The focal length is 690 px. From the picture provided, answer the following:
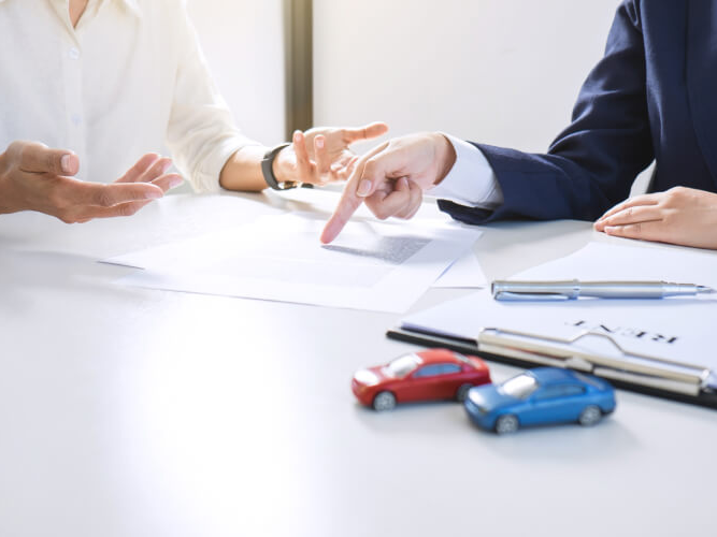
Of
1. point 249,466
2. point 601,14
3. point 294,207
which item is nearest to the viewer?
point 249,466

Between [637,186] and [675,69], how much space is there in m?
1.29

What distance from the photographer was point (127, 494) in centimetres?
31

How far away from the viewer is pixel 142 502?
1.00 ft

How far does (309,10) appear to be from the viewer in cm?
273

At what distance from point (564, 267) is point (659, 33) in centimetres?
64

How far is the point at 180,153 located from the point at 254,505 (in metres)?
1.34

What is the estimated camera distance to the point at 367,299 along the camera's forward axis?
23.9 inches

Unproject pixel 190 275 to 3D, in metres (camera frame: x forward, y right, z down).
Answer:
(0.68, -0.16, 0.01)

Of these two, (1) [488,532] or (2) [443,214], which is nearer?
(1) [488,532]

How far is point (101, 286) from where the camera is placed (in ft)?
2.12

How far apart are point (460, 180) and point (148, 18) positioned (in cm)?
83

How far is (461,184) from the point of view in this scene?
3.22 ft

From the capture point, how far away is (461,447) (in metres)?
0.35

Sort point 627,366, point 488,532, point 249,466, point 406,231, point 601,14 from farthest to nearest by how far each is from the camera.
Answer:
1. point 601,14
2. point 406,231
3. point 627,366
4. point 249,466
5. point 488,532

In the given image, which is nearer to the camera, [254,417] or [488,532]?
[488,532]

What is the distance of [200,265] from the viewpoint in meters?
0.72

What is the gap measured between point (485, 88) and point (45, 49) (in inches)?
64.7

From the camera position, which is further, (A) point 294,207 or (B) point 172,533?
(A) point 294,207

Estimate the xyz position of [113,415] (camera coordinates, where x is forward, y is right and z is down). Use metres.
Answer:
(0.39, -0.14, 0.08)

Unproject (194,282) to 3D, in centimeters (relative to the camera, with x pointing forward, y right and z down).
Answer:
(65, -16, 1)

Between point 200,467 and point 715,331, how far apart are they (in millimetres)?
358

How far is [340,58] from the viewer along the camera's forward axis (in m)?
2.75
